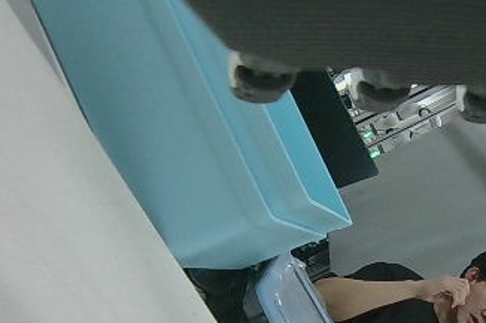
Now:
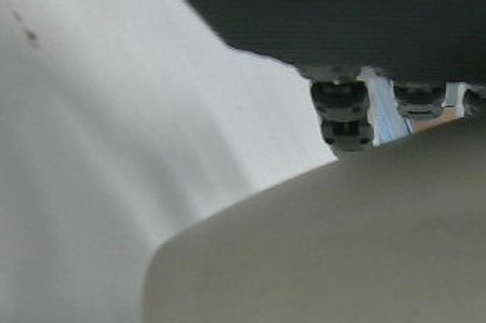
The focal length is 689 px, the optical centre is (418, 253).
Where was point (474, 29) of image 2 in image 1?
on the gripper
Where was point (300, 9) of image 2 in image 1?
on the gripper
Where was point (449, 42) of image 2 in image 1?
on the gripper
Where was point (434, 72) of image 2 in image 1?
on the gripper
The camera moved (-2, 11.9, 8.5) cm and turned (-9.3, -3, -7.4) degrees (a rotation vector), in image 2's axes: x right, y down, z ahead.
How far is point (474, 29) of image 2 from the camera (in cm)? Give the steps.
Same point in image 1: it moves with the camera, so can't triangulate
Depth ≈ 8.8 cm
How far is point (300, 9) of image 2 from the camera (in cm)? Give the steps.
Same point in image 1: it moves with the camera, so can't triangulate
Depth ≈ 8.5 cm
